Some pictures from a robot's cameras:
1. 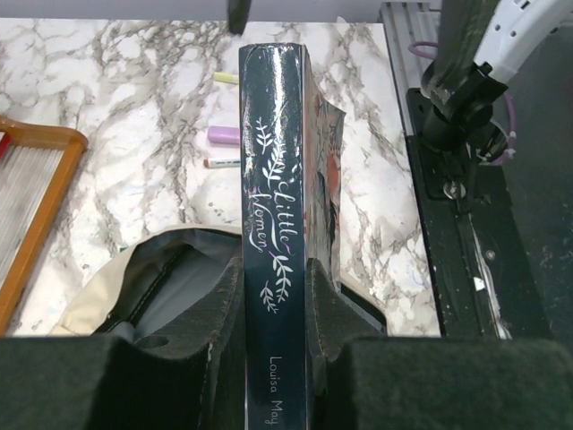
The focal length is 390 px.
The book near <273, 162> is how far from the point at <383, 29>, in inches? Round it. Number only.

26

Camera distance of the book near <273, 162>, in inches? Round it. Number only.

5

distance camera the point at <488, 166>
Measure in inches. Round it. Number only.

21

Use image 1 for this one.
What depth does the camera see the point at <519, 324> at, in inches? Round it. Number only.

17

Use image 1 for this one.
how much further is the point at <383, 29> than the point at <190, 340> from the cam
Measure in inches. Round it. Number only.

24

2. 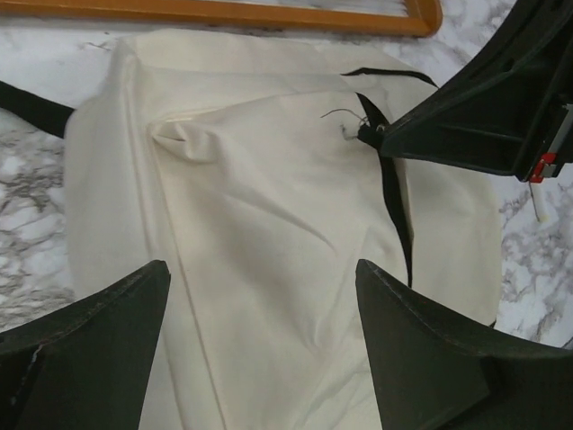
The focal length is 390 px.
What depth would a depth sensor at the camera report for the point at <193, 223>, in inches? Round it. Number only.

10

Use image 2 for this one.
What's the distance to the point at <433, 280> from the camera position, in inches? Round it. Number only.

15

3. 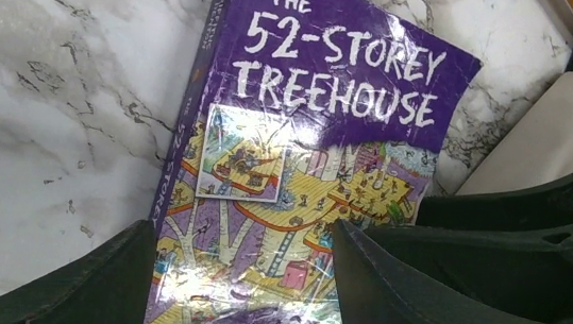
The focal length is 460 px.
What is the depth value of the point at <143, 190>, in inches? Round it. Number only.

8

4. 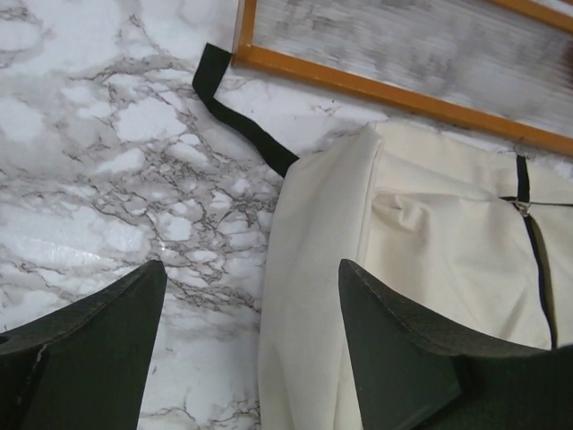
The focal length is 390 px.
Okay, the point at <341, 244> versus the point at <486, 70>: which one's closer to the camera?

point at <341, 244>

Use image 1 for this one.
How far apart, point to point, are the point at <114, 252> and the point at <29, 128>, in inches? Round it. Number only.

8

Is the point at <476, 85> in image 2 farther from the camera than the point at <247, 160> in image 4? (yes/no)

no

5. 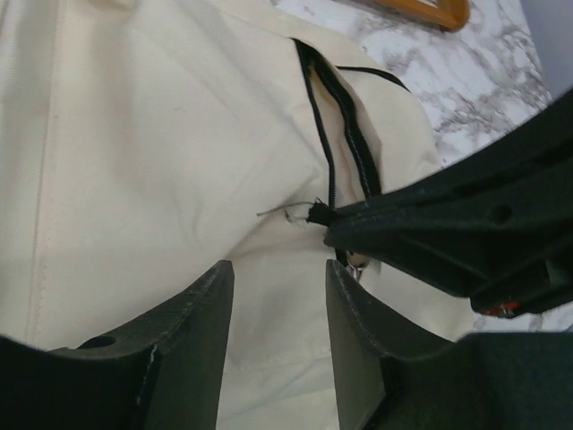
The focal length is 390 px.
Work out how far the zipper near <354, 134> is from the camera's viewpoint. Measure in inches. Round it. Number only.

11

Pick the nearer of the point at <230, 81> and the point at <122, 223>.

point at <122, 223>

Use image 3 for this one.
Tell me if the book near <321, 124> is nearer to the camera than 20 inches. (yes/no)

yes

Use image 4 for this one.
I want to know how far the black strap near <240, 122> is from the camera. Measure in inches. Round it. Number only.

14

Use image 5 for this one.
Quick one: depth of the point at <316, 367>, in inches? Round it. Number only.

9

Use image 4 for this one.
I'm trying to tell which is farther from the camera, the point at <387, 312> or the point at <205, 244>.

point at <205, 244>

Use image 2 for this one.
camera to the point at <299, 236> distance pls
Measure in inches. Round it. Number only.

10

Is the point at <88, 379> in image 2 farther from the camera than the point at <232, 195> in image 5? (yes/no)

no

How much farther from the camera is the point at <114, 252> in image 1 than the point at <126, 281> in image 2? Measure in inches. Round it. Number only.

14

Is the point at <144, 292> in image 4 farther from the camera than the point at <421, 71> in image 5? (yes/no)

no

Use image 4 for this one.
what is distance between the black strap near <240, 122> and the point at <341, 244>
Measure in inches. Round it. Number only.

6

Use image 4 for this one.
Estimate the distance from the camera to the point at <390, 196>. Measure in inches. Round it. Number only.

12

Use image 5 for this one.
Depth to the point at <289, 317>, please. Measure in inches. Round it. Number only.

9

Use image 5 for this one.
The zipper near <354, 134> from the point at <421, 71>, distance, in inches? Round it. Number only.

11

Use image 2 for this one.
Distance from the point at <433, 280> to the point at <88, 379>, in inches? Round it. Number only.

14

